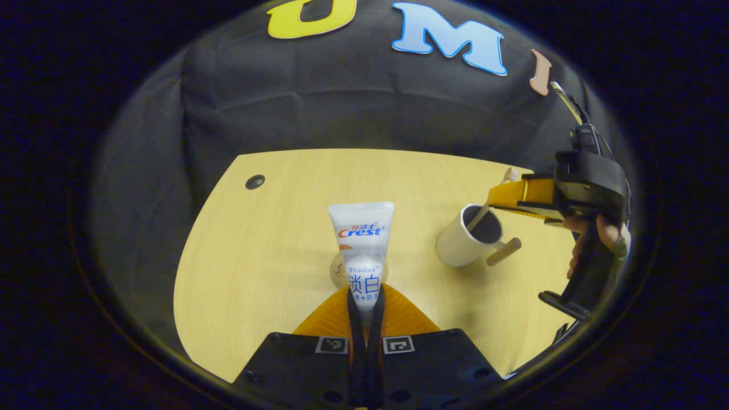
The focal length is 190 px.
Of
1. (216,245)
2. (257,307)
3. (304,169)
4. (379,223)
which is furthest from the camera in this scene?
(304,169)

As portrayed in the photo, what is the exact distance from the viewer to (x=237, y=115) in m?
0.484

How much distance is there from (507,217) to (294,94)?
2.545 feet

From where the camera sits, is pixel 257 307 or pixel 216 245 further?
pixel 216 245

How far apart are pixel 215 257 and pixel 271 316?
191 millimetres

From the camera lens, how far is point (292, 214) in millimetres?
367

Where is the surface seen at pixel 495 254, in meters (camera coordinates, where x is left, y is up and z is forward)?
(-0.240, -0.097, 0.263)

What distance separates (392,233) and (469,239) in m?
0.155

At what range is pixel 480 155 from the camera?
656 millimetres

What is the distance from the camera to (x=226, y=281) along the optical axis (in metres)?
0.248

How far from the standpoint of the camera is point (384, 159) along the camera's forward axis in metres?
0.519

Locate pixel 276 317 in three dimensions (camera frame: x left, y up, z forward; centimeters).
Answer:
(14.7, -20.5, 22.3)

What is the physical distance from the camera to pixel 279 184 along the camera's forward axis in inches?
16.71

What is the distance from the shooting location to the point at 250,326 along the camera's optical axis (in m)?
0.200

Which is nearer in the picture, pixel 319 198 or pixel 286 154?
pixel 319 198

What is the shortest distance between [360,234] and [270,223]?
1.060 feet

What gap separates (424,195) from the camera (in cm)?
42.5

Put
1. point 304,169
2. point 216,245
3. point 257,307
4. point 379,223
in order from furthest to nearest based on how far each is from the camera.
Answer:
point 304,169, point 216,245, point 257,307, point 379,223

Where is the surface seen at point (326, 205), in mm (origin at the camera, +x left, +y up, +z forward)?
(86, 5, 388)

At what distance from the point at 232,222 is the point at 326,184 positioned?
0.251 m

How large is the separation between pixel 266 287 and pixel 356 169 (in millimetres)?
381

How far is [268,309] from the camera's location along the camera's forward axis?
230mm
